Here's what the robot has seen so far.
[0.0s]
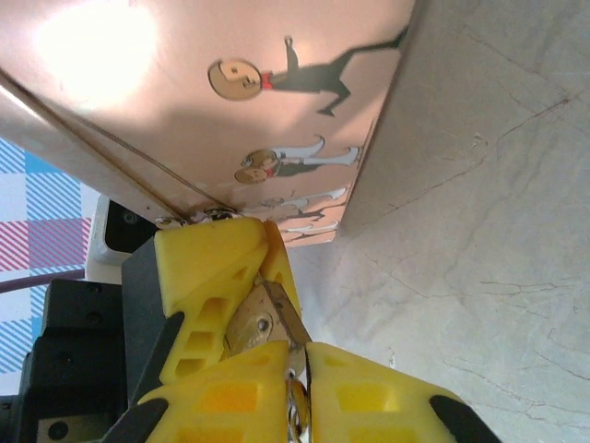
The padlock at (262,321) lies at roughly 11.2 cm from the camera.
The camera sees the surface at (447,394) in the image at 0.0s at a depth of 6.5 cm.
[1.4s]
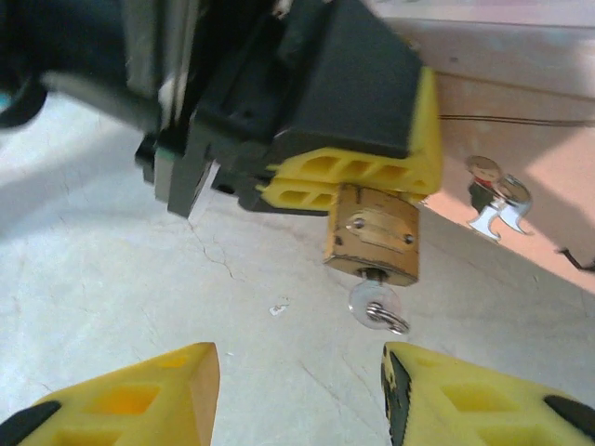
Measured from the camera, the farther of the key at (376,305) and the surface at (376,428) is the surface at (376,428).
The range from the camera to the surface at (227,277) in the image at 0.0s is 11.4 cm.
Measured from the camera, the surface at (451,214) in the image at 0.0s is 16.7 cm away.
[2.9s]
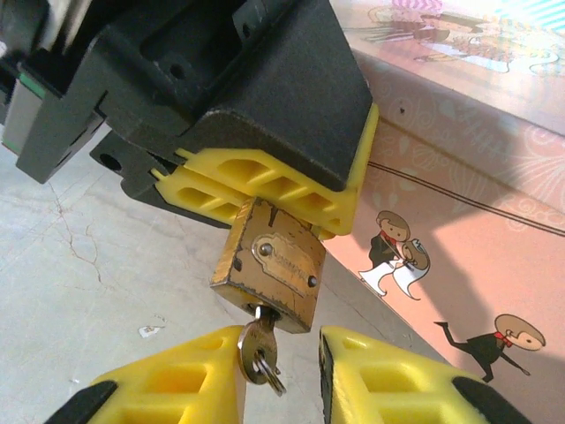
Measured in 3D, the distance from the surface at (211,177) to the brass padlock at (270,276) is 2.9 cm.
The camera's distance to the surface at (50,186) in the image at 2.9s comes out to 20.4 cm.
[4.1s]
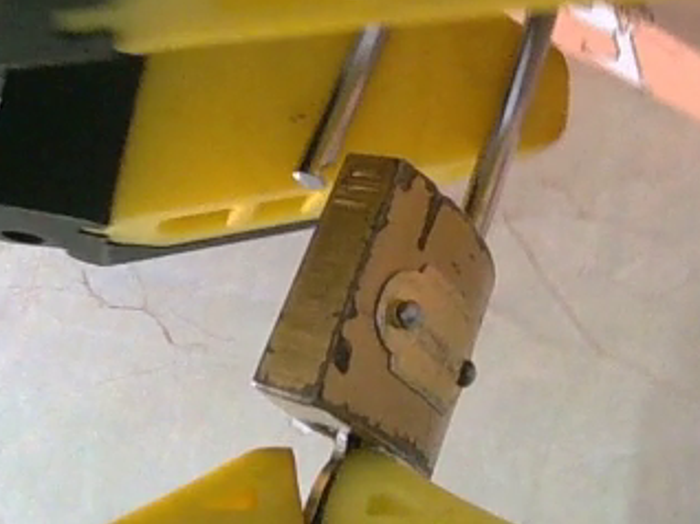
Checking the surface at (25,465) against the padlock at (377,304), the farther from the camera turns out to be the surface at (25,465).
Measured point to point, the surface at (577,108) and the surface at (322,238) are 10.0 cm apart.
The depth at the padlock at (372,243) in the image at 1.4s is 10.9 cm.
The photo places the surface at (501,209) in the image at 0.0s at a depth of 14.3 cm.
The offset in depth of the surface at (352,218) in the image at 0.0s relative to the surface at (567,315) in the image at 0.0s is 12.6 cm.
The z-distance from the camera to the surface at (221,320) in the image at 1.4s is 21.1 cm.
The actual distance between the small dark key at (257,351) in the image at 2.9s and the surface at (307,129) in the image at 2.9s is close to 5.2 cm.
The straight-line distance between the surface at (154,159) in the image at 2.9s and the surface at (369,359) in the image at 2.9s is 6.9 cm.
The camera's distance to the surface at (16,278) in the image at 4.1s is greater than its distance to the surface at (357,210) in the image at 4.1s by 12.4 cm.
